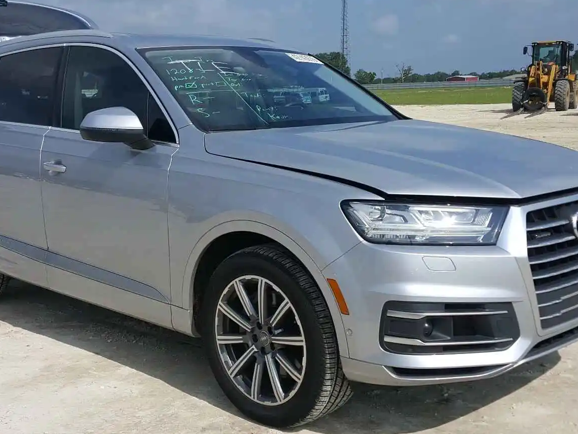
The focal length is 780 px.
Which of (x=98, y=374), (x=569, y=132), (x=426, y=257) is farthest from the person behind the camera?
(x=569, y=132)

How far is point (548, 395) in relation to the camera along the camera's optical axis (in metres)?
3.98

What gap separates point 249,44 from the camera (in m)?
4.94

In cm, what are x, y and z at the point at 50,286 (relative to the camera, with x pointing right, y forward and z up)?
(-148, 481, -43)

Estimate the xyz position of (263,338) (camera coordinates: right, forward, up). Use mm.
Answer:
(-116, 3600, -560)

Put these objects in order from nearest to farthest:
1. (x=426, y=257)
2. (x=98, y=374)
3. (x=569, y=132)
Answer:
(x=426, y=257)
(x=98, y=374)
(x=569, y=132)

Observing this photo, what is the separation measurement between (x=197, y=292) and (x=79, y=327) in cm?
169

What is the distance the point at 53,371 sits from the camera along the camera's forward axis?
14.6 ft

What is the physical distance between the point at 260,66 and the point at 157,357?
1.84 metres

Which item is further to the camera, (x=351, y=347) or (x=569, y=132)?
(x=569, y=132)

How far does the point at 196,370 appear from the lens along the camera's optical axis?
4436 millimetres

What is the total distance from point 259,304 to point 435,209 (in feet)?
3.04

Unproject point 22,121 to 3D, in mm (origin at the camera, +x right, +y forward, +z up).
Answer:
(-1727, 5023, 621)

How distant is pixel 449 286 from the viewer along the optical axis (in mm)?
3079

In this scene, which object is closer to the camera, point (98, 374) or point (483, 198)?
point (483, 198)

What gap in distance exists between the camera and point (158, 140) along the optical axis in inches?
159

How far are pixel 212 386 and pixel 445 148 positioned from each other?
1762mm

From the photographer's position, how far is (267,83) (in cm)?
448

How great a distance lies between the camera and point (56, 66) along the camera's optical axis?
4846mm

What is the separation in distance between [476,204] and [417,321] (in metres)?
0.53

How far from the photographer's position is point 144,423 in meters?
3.73

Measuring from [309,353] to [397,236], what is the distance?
26.1 inches

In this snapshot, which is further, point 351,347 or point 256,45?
point 256,45
